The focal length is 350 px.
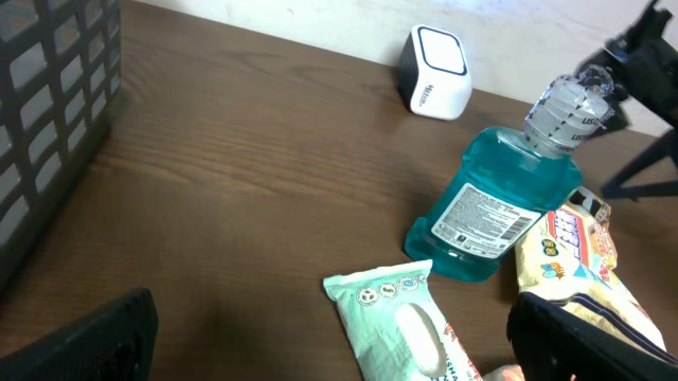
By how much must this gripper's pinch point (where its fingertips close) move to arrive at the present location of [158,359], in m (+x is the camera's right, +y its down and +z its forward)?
(-0.103, 0.062, 0.098)

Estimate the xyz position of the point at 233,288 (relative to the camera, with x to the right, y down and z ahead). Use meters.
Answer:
(-0.074, 0.067, 0.236)

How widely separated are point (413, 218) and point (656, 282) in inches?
11.60

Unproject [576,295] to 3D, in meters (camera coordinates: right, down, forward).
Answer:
(0.187, 0.084, 0.271)

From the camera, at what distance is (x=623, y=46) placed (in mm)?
279

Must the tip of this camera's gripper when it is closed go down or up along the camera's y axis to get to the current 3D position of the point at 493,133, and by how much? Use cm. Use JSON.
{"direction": "up", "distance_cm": 7.0}

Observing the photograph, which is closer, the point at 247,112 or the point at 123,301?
the point at 123,301

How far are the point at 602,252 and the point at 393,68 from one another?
406 millimetres

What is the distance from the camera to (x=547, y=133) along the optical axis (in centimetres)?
20.2

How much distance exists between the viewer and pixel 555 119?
0.195 meters

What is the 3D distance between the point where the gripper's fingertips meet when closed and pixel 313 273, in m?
0.171

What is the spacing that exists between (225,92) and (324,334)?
29.2 centimetres

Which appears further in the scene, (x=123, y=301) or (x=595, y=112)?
(x=595, y=112)

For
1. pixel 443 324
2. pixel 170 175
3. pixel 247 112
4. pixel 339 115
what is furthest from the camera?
pixel 339 115

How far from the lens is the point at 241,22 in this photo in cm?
52.1

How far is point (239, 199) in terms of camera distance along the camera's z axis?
0.291 metres

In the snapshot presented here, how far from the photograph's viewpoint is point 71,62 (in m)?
0.190

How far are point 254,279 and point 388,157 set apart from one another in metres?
0.219

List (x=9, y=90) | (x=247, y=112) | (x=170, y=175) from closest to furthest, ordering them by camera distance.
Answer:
(x=9, y=90) < (x=170, y=175) < (x=247, y=112)

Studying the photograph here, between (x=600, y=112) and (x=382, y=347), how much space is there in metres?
0.183

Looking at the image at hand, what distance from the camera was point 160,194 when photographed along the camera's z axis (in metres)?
0.271

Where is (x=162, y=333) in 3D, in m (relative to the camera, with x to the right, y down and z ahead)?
(-0.107, 0.085, 0.203)

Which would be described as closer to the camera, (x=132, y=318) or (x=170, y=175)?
(x=132, y=318)

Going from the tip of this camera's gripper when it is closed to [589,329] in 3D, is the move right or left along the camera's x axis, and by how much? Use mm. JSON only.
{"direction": "right", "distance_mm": 53}

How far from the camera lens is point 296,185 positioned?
1.059 feet

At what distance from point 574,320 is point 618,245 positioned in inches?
17.39

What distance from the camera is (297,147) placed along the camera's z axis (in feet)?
1.190
